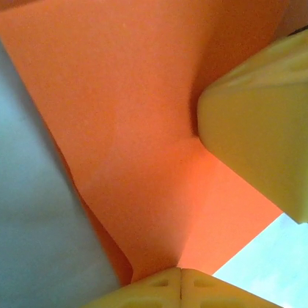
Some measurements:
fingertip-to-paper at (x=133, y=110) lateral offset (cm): 1 left
